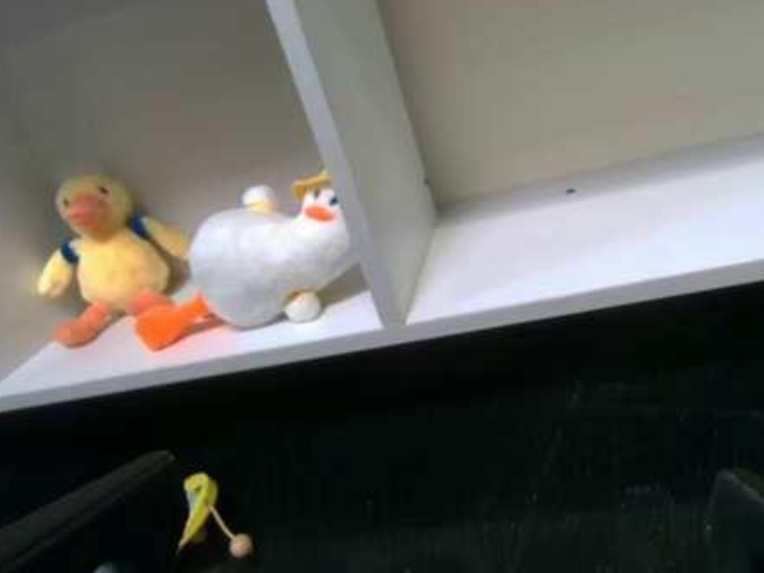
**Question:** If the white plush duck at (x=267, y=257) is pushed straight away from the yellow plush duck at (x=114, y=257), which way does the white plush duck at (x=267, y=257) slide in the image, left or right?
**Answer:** right

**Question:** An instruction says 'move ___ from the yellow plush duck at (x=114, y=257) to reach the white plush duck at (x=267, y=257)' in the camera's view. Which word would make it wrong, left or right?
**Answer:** left

